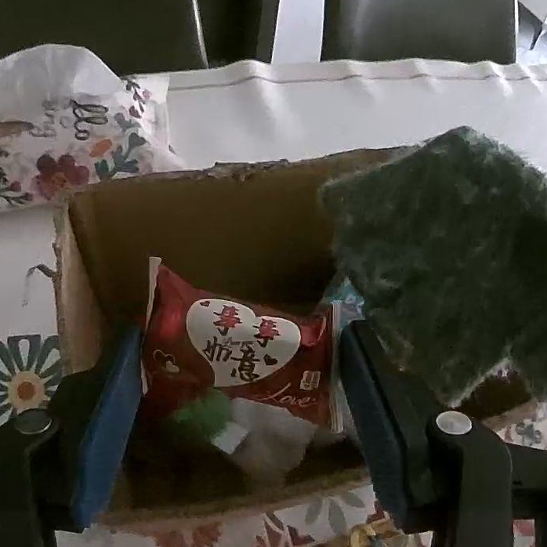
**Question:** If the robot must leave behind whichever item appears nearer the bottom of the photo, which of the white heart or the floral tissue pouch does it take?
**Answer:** The floral tissue pouch.

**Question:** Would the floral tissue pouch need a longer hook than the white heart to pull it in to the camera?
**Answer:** Yes.

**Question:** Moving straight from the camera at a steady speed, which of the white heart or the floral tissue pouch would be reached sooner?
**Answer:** The white heart.

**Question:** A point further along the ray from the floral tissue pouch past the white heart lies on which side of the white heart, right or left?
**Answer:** Right.

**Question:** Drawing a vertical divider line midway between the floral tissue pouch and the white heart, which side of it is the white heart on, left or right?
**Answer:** Right.

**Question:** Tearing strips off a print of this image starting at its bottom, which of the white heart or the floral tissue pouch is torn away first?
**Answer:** The white heart.

